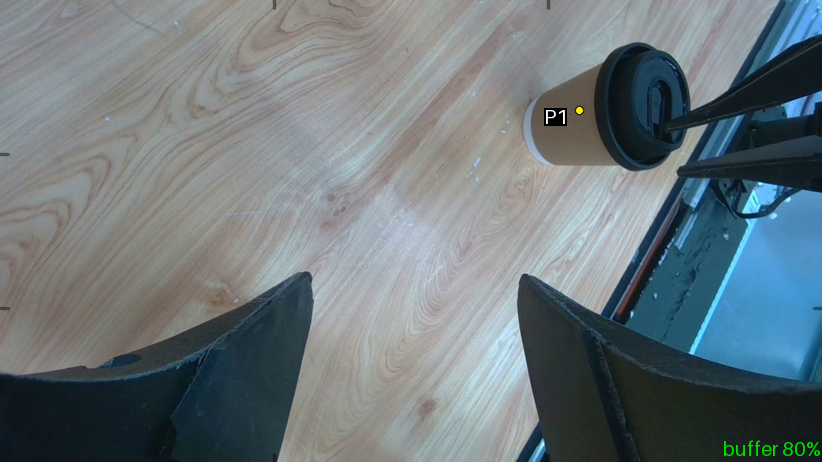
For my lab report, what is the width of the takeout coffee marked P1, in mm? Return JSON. {"estimate_mm": 81}
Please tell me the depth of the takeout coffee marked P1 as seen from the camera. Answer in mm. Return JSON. {"estimate_mm": 297}
